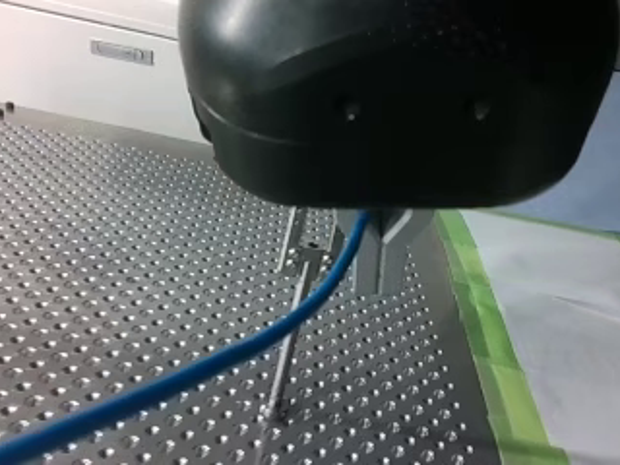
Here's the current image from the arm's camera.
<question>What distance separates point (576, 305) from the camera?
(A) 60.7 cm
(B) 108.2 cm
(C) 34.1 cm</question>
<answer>(A)</answer>
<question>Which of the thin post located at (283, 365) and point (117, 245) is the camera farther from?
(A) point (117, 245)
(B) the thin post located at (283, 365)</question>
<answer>(A)</answer>
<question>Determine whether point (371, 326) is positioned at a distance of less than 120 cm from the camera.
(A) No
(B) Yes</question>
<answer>(B)</answer>
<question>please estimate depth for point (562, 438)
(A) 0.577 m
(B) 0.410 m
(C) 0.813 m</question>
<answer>(B)</answer>
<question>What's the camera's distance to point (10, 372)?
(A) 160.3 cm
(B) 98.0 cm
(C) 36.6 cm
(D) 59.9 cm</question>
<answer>(C)</answer>
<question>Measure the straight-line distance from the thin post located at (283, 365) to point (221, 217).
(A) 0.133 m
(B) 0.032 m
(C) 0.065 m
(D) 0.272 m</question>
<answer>(D)</answer>
